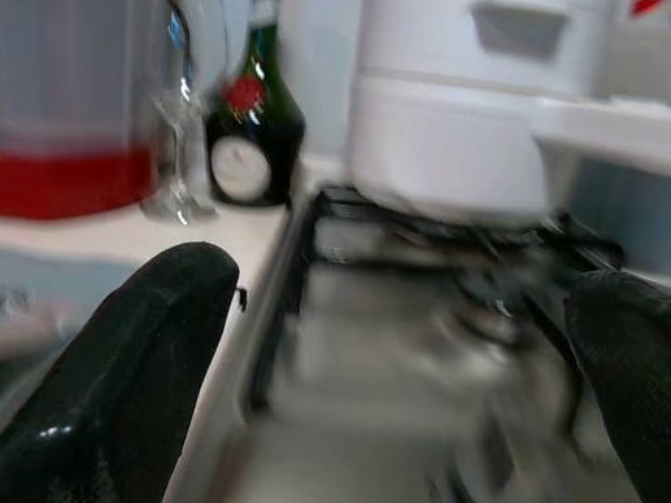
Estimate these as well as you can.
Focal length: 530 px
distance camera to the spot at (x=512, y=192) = 35.7cm
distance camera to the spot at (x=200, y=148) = 48.3cm
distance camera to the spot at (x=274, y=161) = 49.4cm
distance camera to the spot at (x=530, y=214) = 36.9cm
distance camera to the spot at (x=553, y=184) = 36.4cm
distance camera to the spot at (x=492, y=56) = 33.2cm
